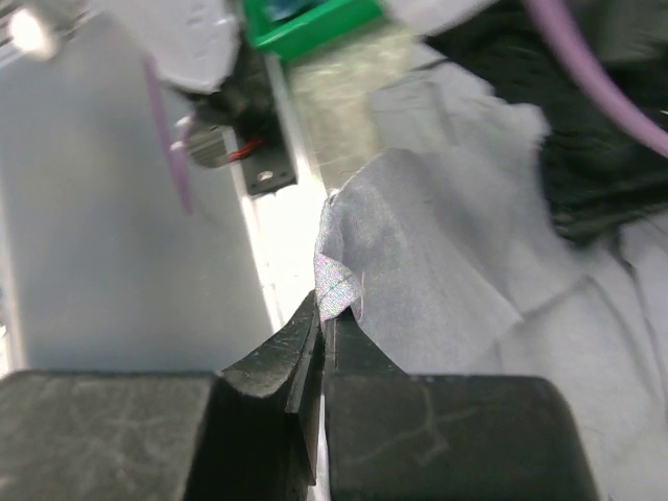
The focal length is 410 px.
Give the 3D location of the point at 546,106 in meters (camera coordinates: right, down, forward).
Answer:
(0.119, -0.083, 0.238)

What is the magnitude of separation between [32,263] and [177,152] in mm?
277

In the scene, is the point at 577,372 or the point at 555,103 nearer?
the point at 555,103

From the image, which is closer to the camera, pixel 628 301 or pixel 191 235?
pixel 628 301

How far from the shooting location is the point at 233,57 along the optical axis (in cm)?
36.2

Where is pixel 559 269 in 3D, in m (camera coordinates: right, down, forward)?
(0.212, 0.021, 0.397)

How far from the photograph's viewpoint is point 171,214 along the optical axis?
0.527 m

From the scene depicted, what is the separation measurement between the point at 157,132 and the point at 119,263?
7.19 inches

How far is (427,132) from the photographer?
1.475ft

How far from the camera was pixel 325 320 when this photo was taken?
0.110 metres

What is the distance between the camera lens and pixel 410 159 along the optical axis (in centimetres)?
45.1

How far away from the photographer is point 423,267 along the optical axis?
42.4 cm

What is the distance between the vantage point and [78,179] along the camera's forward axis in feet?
1.890

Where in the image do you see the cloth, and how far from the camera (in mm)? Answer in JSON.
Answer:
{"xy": [438, 231], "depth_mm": 432}

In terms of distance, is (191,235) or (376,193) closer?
(376,193)

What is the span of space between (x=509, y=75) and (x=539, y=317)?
27.4 cm

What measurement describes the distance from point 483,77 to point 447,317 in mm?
263

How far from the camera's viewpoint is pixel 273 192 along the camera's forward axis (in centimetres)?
49.2
